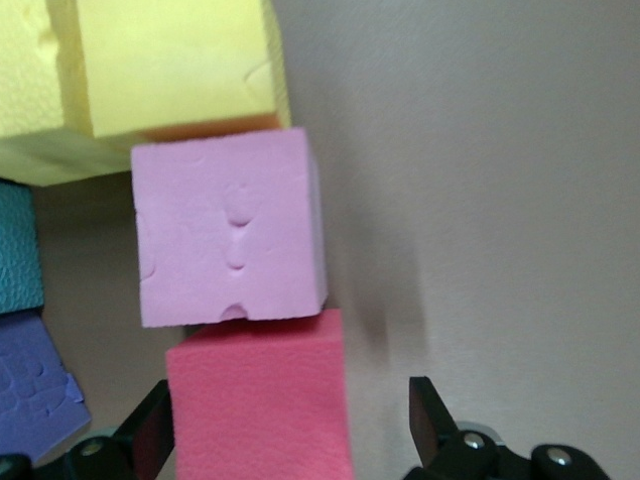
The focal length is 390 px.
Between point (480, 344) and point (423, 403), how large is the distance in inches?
2.74

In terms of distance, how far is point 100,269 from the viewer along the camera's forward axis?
192 mm

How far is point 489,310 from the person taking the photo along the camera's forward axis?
182 mm

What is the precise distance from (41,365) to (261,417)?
129 millimetres

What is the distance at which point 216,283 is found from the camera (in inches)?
4.95

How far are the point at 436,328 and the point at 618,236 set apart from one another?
94mm

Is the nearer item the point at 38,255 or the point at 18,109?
the point at 18,109

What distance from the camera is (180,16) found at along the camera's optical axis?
0.13m

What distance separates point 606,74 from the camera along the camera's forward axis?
0.592 ft

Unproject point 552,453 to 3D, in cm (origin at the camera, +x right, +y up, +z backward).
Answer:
(5.8, -5.3, -9.6)

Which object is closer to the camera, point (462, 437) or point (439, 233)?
point (462, 437)

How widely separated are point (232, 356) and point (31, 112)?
0.343 feet

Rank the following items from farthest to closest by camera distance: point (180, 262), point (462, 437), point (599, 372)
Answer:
point (599, 372), point (180, 262), point (462, 437)

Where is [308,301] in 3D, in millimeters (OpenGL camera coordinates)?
(-4, -19, -124)

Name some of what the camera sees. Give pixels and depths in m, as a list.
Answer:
- pink cube (229, 230): 0.126 m
- red block (258, 407): 0.120 m

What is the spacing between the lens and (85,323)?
0.631 ft

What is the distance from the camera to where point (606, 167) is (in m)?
0.18

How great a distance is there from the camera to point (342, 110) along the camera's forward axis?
0.614 feet
